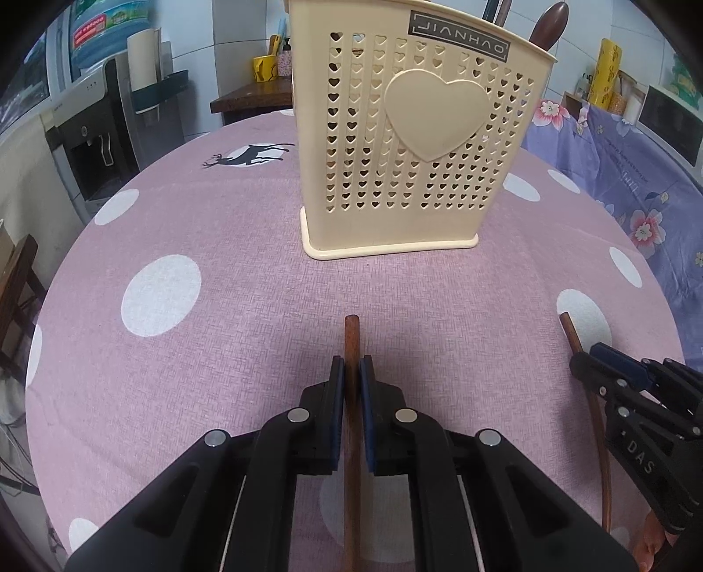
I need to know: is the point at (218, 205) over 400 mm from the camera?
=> no
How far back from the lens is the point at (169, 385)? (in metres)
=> 0.115 m
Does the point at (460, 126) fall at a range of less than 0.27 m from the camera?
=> yes
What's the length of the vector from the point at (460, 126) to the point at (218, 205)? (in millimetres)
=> 199 mm
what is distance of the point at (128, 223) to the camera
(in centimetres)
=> 19.5 cm
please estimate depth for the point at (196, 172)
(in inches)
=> 9.8 in
